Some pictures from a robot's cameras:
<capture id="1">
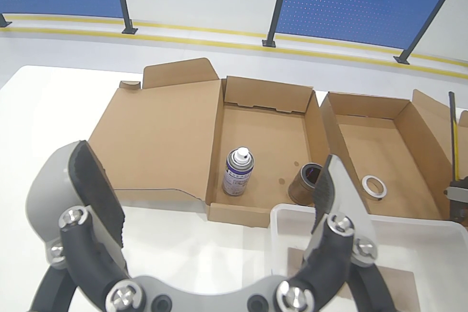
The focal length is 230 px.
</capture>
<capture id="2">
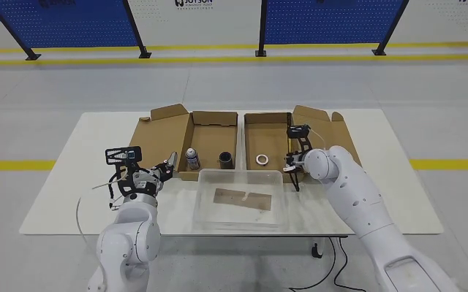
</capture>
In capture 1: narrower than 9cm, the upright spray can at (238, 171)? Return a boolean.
True
